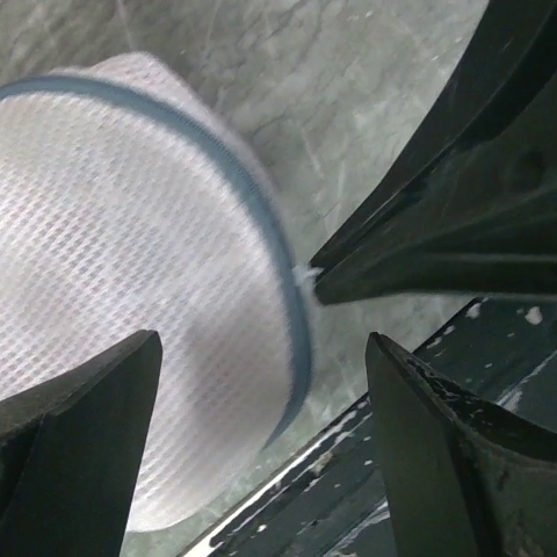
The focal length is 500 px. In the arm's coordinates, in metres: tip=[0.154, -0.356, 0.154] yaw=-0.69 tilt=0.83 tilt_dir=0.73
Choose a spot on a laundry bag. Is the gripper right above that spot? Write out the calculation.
Laundry bag: pixel (82, 232)
Where the gripper would land: (258, 334)
Gap right in the picture ≈ -0.057 m
Gap up in the picture ≈ 0.032 m
Picture right, in the arm's axes = (cos(yaw), sin(yaw)) = (cos(-0.69), sin(-0.69)) = (0.771, -0.637)
Picture up, in the arm's axes = (-sin(yaw), cos(yaw)) = (0.637, 0.771)
Move = gap right × picture right + gap up × picture up = -0.057 × (0.771, -0.637) + 0.032 × (0.637, 0.771) = (-0.024, 0.061) m
Target = tip + move = (0.154, -0.356) + (-0.024, 0.061) = (0.130, -0.295) m
Length of the move = √((-0.024)² + 0.061²) = 0.066 m
Lined up (within 0.02 m)? 0.066 ≥ 0.02, so no
